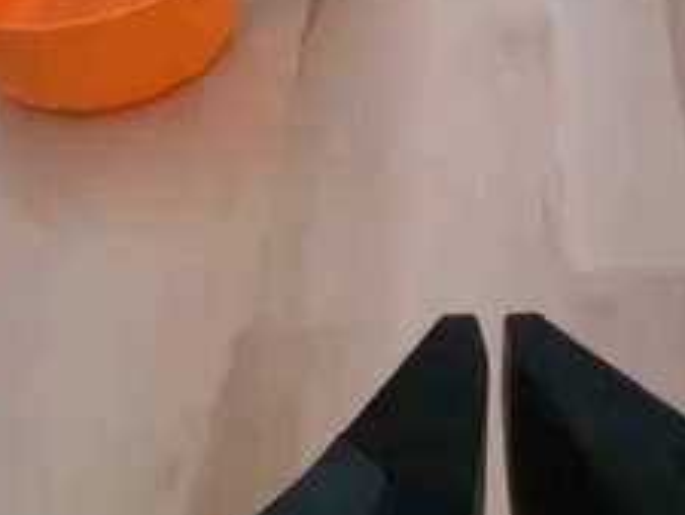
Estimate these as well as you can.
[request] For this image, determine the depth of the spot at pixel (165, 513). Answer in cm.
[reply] 24.8
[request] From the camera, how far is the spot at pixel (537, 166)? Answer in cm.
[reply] 31.4
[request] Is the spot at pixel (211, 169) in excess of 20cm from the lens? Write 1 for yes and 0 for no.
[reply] 1
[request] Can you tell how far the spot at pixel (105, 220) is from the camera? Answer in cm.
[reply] 31.7
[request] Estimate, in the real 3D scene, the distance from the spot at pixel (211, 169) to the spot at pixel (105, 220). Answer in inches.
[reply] 1.5
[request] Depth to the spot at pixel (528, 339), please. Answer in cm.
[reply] 9.7
